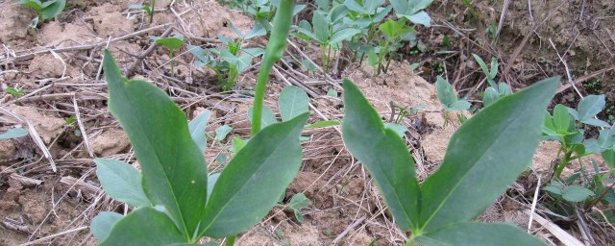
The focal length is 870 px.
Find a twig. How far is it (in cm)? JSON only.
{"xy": [145, 54], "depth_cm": 96.7}
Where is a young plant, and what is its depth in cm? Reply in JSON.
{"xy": [575, 131], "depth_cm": 80.3}
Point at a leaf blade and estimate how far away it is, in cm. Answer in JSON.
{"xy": [490, 145], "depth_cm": 53.6}
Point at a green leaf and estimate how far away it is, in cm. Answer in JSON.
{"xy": [160, 146], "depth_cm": 53.8}
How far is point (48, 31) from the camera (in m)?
1.02
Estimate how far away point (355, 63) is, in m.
1.03
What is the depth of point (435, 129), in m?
0.90
